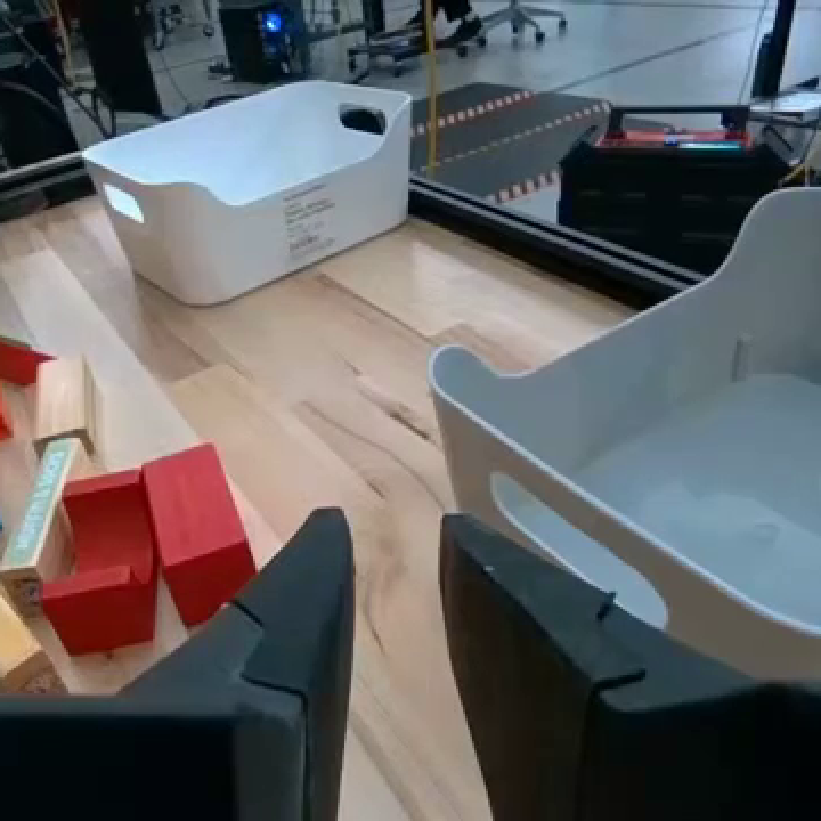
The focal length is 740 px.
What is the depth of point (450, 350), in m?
0.228
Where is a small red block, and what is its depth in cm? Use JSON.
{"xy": [208, 566], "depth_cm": 25.0}
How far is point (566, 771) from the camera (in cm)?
6.8
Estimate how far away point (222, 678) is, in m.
0.060
